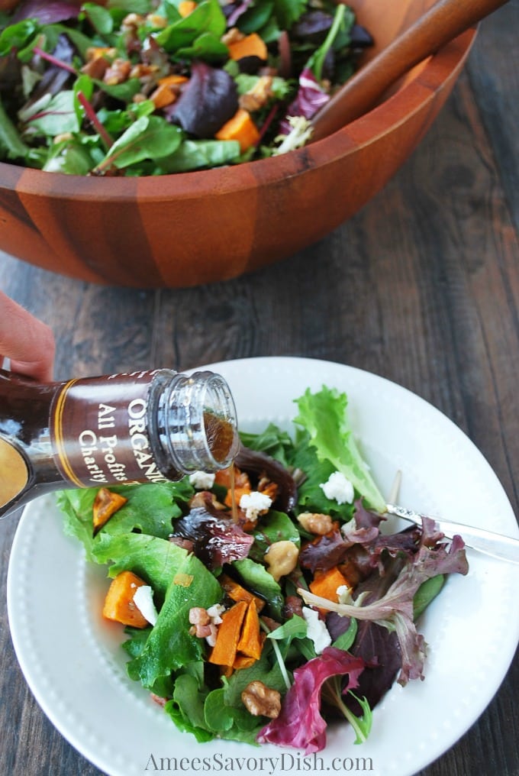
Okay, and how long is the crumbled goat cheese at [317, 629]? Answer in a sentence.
From one end to the other, the crumbled goat cheese at [317, 629] is roughly 0.020 m.

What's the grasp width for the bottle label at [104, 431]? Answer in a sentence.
The estimated width of the bottle label at [104, 431] is 0.043 m.

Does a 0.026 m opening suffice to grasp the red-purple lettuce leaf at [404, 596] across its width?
no

